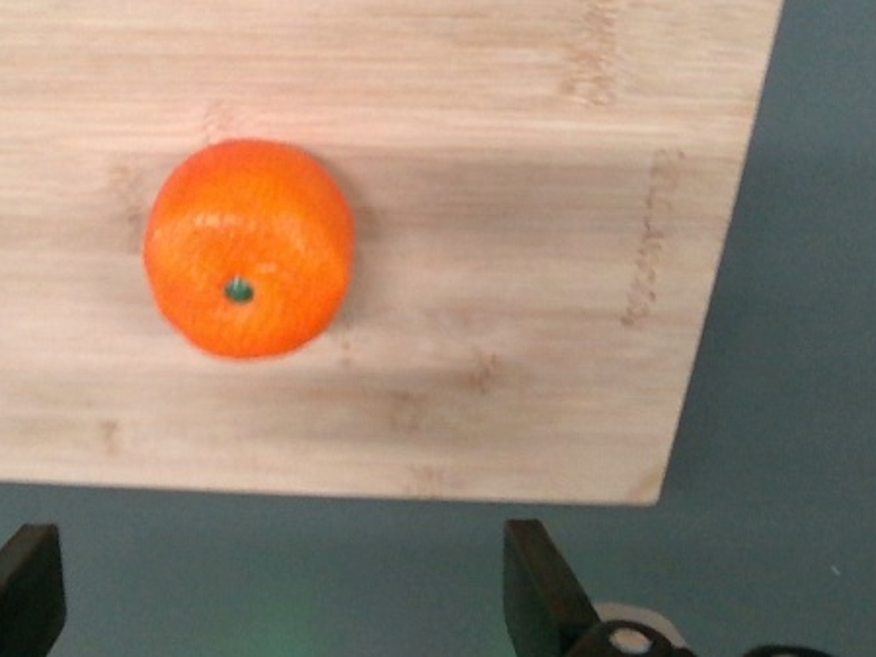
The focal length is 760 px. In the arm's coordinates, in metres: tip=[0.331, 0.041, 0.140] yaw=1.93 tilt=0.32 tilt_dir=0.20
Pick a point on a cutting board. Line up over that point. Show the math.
Cutting board: pixel (516, 51)
Going straight down, the gripper lands at: (322, 308)
Gap right in the picture ≈ 0.065 m
Gap up in the picture ≈ 0.094 m
Picture right, in the arm's axes = (cos(yaw), sin(yaw)) = (cos(1.93), sin(1.93)) = (-0.352, 0.936)
Picture up, in the arm's axes = (-sin(yaw), cos(yaw)) = (-0.936, -0.352)
Move = gap right × picture right + gap up × picture up = 0.065 × (-0.352, 0.936) + 0.094 × (-0.936, -0.352) = (-0.111, 0.028) m
New position = tip + move = (0.331, 0.041) + (-0.111, 0.028) = (0.220, 0.069) m
Length of the move = √((-0.111)² + 0.028²) = 0.114 m
Lined up already (within 0.02 m)? 0.114 ≥ 0.02, so no
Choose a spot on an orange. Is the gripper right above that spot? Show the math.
Orange: pixel (246, 252)
Going straight down, the gripper lands at: (322, 308)
Gap right in the picture ≈ -0.017 m
Gap up in the picture ≈ 0.045 m
Picture right, in the arm's axes = (cos(yaw), sin(yaw)) = (cos(1.93), sin(1.93)) = (-0.352, 0.936)
Picture up, in the arm's axes = (-sin(yaw), cos(yaw)) = (-0.936, -0.352)
Move = gap right × picture right + gap up × picture up = -0.017 × (-0.352, 0.936) + 0.045 × (-0.936, -0.352) = (-0.036, -0.032) m
New position = tip + move = (0.331, 0.041) + (-0.036, -0.032) = (0.295, 0.009) m
Length of the move = √((-0.036)² + (-0.032)²) = 0.048 m
Lined up (within 0.02 m)? 0.048 ≥ 0.02, so no
